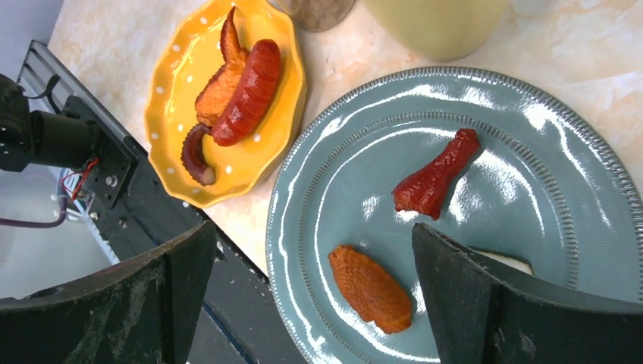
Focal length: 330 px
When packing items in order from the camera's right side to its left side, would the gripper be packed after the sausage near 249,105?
No

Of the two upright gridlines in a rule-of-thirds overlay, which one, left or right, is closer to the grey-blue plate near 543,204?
Right

